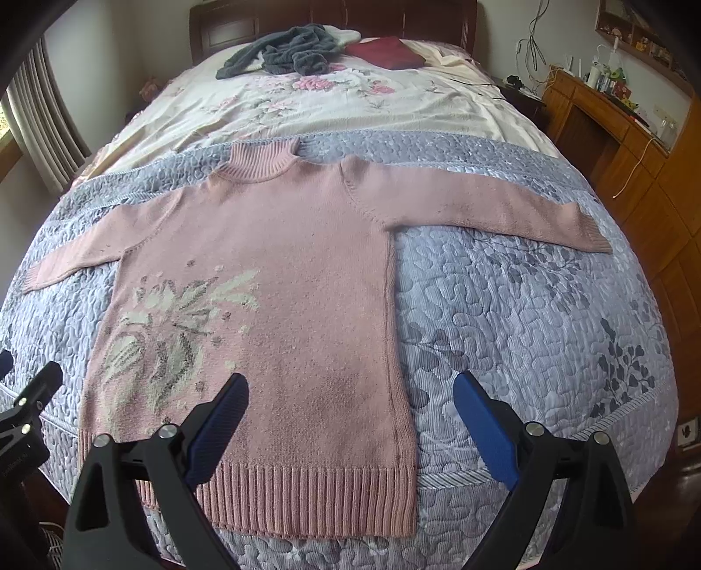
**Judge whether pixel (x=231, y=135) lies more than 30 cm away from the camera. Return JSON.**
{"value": true}

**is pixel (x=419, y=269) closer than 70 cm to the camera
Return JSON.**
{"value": true}

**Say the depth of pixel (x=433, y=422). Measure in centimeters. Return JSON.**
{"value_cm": 23.1}

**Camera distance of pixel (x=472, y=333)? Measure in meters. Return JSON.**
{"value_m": 0.272}

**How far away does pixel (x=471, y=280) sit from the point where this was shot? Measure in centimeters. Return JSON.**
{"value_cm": 30.2}

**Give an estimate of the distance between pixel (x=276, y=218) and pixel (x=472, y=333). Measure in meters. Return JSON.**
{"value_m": 0.316}

